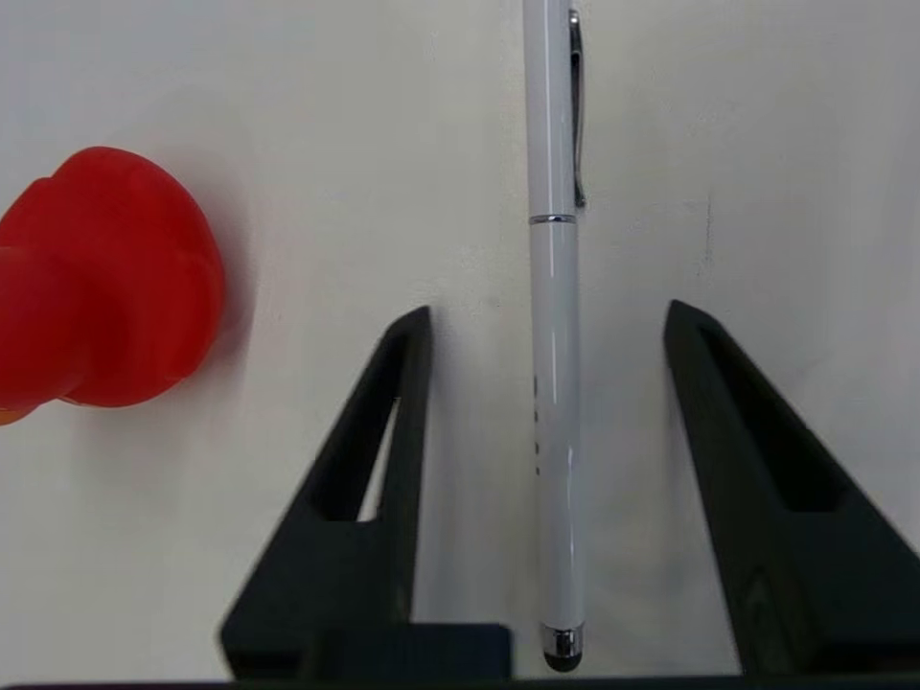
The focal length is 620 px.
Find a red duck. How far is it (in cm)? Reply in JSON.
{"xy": [69, 288], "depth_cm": 10.6}
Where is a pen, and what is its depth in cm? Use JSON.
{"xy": [555, 383], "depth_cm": 12.8}
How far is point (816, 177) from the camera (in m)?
0.123
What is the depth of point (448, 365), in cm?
13.3
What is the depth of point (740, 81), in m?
0.122
